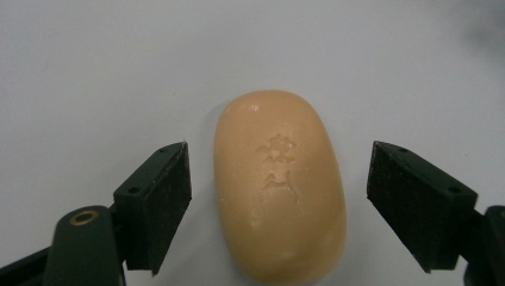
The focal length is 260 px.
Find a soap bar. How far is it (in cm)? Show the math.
Position in the image: (278, 175)
Edges: (218, 196), (339, 177)
Apparent size = √((339 - 218)² + (196 - 177)²) = 122 px
True size ≈ 5.4 cm
Distance = focal length × true size / apparent size = 260 × 5.4 / 122 = 11.5 cm
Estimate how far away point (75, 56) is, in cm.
15.9
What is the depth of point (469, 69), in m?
0.169
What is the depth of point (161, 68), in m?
0.158
